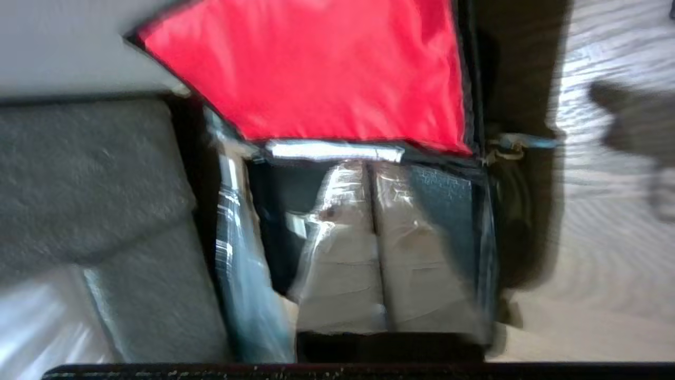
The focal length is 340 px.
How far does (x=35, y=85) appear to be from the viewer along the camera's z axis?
0.482 m

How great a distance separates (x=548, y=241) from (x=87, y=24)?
0.537 metres

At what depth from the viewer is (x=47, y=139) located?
53.6 centimetres

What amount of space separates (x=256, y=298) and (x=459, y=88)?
69.5 cm

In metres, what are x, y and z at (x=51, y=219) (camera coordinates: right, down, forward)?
(-0.459, 0.044, 0.537)

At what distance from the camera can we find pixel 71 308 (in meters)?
0.581

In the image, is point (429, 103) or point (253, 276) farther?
point (253, 276)

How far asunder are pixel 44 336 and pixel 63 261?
130 mm

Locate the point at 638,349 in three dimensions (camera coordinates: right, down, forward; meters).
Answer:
(0.329, 0.174, 0.370)

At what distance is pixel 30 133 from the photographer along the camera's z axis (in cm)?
52.2

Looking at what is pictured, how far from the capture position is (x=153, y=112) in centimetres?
65.8

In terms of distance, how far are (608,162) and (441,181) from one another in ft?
0.659

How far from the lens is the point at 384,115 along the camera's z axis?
0.295m

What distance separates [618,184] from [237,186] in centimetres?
65.6

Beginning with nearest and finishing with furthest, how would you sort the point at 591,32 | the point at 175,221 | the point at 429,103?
the point at 429,103
the point at 591,32
the point at 175,221

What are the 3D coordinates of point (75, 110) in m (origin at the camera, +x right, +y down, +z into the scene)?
(-0.443, -0.137, 0.565)

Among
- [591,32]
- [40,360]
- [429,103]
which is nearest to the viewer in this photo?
[429,103]

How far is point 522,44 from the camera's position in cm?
36.2

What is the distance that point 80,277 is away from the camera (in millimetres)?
592

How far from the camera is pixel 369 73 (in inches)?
10.54

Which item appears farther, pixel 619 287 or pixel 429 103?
pixel 619 287

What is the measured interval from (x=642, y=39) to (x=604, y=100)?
0.056m
